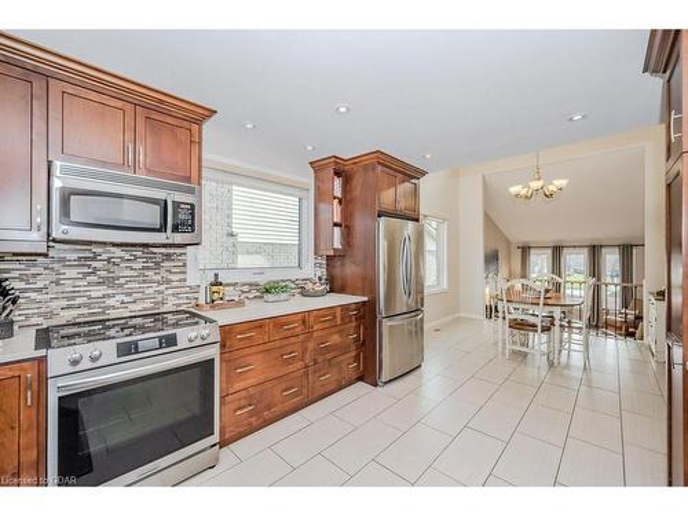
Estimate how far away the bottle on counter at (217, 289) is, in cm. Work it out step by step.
Edge pixels: (215, 272), (217, 302)
Physical span ≈ 25.8 cm
Apparent span = √((217 − 215)² + (302 − 272)²) = 30 px
Focal length ≈ 300 px
Distance = focal length × physical span / apparent span = 300 × 25.8 / 30 = 258.0 cm
